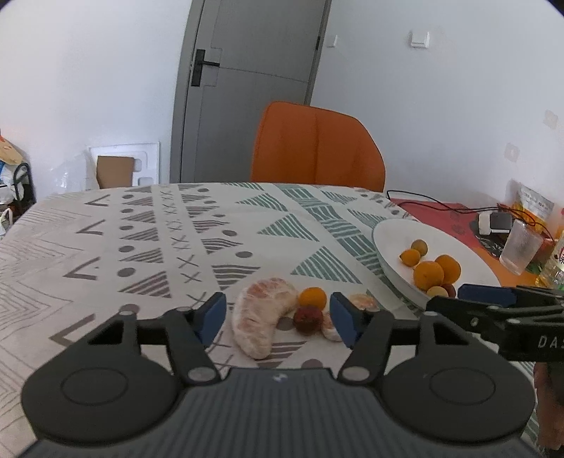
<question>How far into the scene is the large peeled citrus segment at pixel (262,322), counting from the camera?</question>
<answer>It's roughly 0.196 m from the lens.</answer>
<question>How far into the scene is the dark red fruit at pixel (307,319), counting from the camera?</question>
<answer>It's roughly 0.203 m from the lens.</answer>
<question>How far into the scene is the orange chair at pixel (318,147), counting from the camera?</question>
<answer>It's roughly 0.798 m from the lens.</answer>
